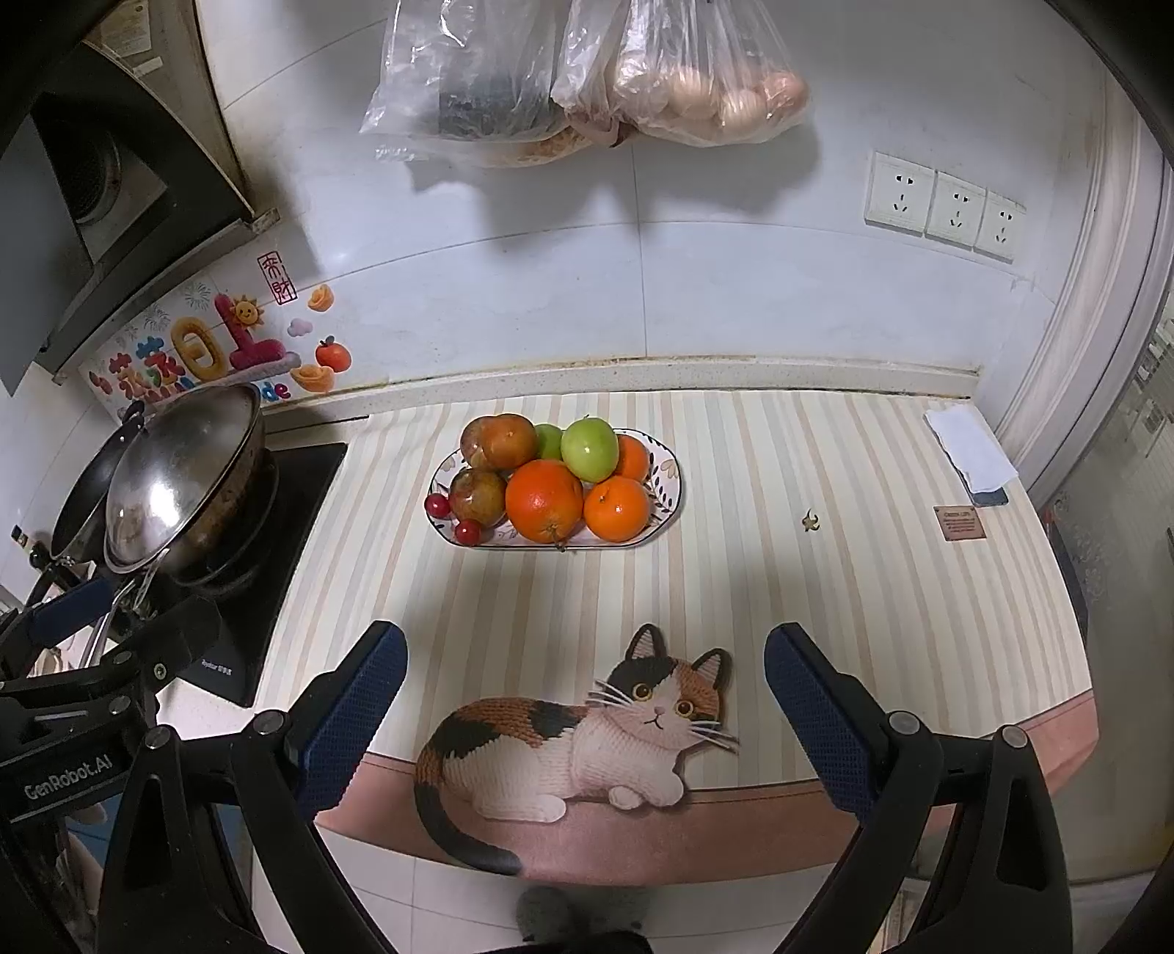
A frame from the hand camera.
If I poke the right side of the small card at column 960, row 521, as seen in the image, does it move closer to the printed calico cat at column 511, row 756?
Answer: yes
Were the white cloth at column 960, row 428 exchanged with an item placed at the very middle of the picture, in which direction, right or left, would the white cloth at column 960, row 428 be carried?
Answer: left
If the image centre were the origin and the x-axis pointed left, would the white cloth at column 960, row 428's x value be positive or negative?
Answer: negative
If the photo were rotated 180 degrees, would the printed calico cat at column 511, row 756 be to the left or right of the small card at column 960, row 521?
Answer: right
